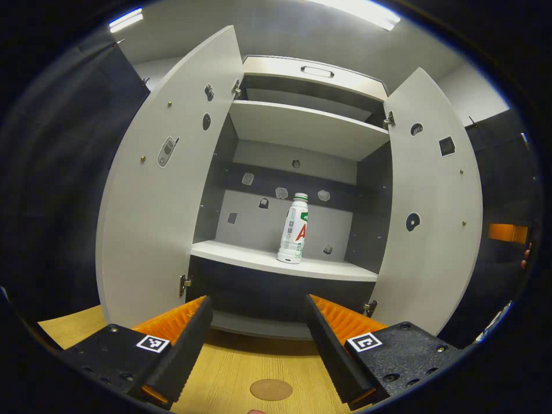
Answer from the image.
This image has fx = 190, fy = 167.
> At what distance from the camera does the white bottle at (294, 228) appear? In metres, please. Return JSON.
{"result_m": 0.464}
> How far is point (157, 334) from me, looking through this camera? In metres, please. Return JSON.
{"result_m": 0.068}
> Is it point (150, 159) or point (308, 301) that's farther from the camera? Return JSON.
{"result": "point (150, 159)"}
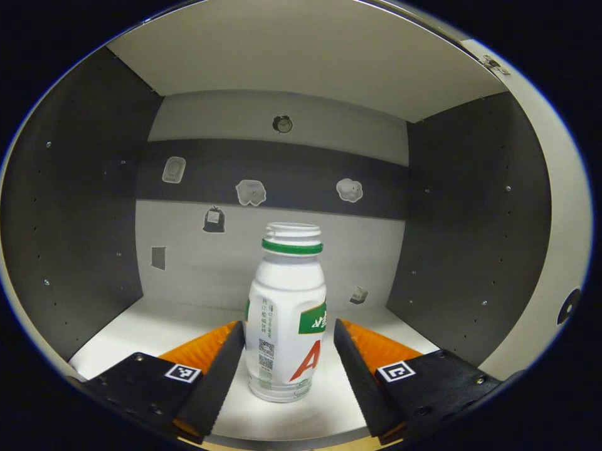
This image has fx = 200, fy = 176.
> At what distance from the camera does the white bottle at (286, 313) appear? In metres, please. Return JSON.
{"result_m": 0.106}
> How far is point (415, 124) from me, looking through this camera? In metres, please. Return JSON.
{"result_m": 0.303}
> Is it point (239, 224) or point (402, 220) that's farther from the camera? Return JSON.
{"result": "point (402, 220)"}
